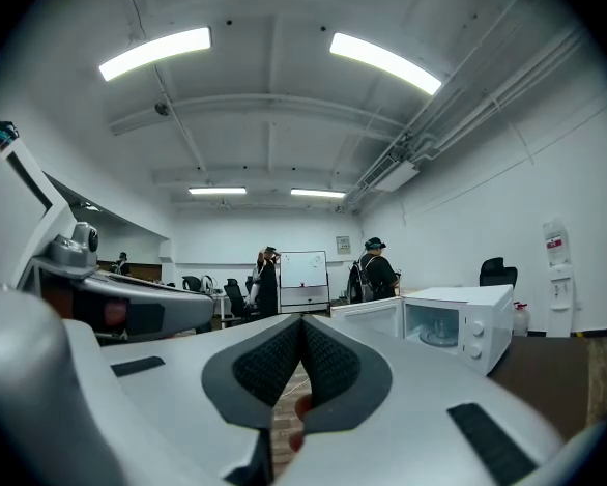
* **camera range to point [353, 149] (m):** 2.5
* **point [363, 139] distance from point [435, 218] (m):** 2.0
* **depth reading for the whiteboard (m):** 3.9
